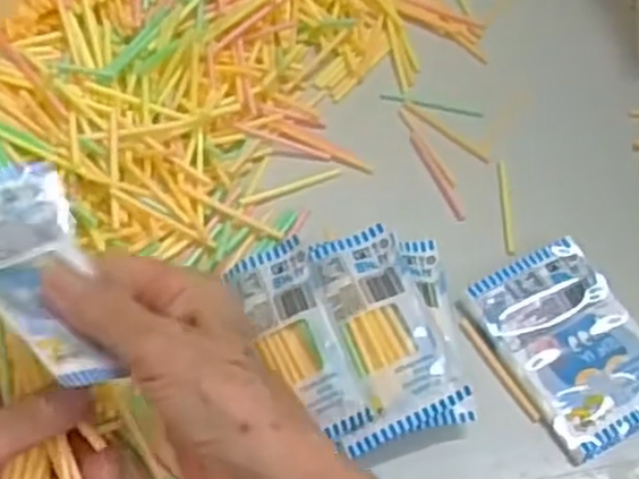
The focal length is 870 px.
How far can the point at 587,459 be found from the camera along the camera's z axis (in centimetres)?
41.3

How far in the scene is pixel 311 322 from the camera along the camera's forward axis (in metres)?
0.42

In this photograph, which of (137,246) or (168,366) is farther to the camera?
(137,246)

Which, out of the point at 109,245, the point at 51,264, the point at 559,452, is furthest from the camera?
the point at 109,245

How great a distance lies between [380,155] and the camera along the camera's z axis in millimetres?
517

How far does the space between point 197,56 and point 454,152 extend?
16.0 centimetres

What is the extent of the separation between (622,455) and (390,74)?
0.27m

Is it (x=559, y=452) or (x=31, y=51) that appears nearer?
(x=559, y=452)

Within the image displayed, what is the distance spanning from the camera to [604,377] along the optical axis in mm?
426

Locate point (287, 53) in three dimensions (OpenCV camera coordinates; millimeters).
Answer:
(-19, -114, 543)

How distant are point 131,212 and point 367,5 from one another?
217mm

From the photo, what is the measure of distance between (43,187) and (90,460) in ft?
0.37

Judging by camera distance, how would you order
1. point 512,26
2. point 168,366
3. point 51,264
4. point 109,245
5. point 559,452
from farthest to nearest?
point 512,26, point 109,245, point 559,452, point 51,264, point 168,366

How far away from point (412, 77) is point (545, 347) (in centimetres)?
19.9

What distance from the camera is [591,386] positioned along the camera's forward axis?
0.42 m

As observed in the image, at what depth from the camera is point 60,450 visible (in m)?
0.35

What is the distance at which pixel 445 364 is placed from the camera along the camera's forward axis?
0.41 meters

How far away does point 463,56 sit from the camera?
0.56 metres

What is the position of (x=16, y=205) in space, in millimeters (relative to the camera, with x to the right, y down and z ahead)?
(-122, -13, 355)

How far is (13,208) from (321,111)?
22.9 centimetres

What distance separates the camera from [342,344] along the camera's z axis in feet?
1.36

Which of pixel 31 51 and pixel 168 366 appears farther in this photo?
pixel 31 51

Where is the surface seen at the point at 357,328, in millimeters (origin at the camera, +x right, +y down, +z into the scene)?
(19, 44, 418)
